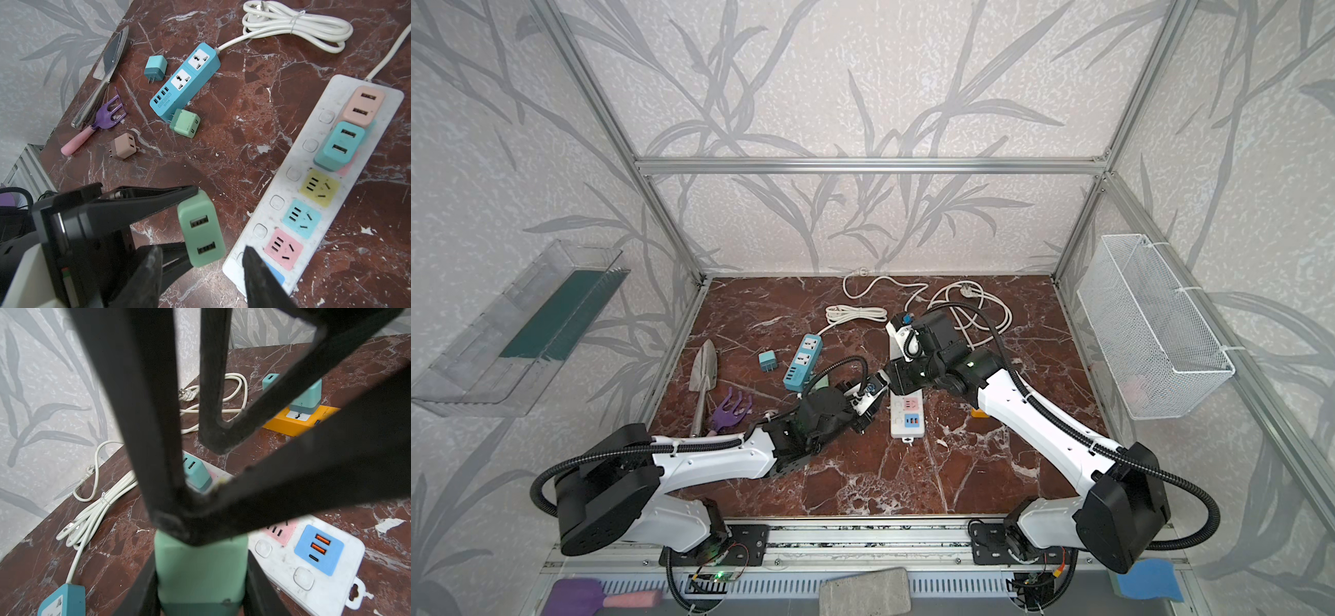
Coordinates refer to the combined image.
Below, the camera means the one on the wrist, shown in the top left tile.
Vertically, in the gripper's view, how far is the pink plug near x=362, y=106 from the jaws' center line? Tell me briefly.
That's 4.8cm up, gripper frame.
How much left-right adjustment before the fingers are lined up with the white power strip near x=315, y=171? Tell me briefly.
Probably 15.0cm right.
The pink plug near x=362, y=106, left or right of the fingertips, and how much? Tell me briefly.
17.2cm right, more or less.
Which lies nearer to the arm's fingertips, the teal plug near x=339, y=145 or the mint-green plug near x=201, y=229? Tell me briefly.
Looks like the mint-green plug.
How far does the hand need to go straight ahead to be even with the pink plug near x=362, y=106? Tell me briefly.
That'd be 12.0cm.
Say the depth of the white power strip near x=315, y=171. Tell me briefly.
It's 22.3cm away.
